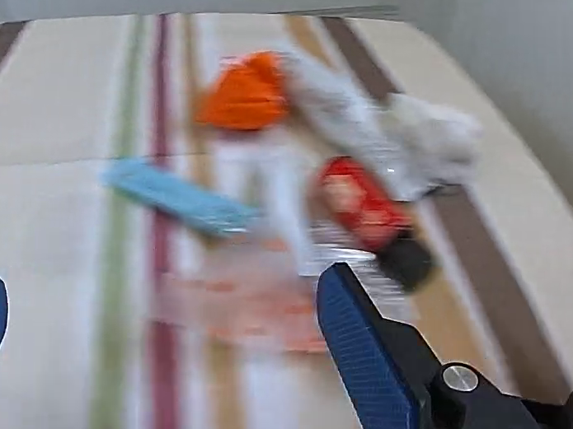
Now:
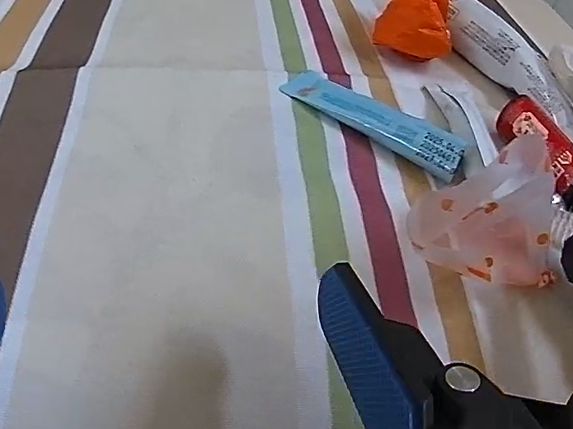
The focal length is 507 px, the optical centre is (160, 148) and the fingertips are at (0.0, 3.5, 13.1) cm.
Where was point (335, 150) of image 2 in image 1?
[139, 231]
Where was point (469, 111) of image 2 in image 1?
[274, 181]
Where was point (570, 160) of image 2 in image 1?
[387, 218]
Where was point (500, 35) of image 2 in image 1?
[335, 94]
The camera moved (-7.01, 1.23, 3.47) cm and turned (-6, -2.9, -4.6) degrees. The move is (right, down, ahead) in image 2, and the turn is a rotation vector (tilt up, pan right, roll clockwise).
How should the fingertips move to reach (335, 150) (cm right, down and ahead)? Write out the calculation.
Match in image 1: (139, 231)
Lens distortion: small
Without the rotation = (139, 231) rotated by (6, 2.9, 4.6) degrees = (160, 176)
Disparity in x = 160 - 335 = -175 px
Pixels from centre = 160 - 160 = 0 px
Depth = (focal length * move right - pixels from centre * move ahead) / disparity = (507 * (-7.01) - 0 * 3.47) / (-175) = (-3554.07 - 0) / (-175) = -3554.07 / (-175) = 20.3 cm
Right of the camera ≈ 7.3 cm
Down from the camera ≈ 0.1 cm
From the fingertips = (right, down, depth) - fingertips = (7.3, 0.1, 20.3) - (0.0, 3.5, 13.1) = (7.3, -3.4, 7.2) cm
Between the fingers? no
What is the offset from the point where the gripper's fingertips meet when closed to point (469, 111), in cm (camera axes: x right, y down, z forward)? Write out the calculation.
Match in image 1: (274, 181)
Lens distortion: too large to triangulate
Depth ≈ 20.4 cm
Right of the camera ≈ 14.4 cm
Down from the camera ≈ -1.7 cm
From the fingertips = (right, down, depth) - fingertips = (14.4, -1.7, 20.4) - (0.0, 3.5, 13.1) = (14.4, -5.2, 7.3) cm
Between the fingers? no
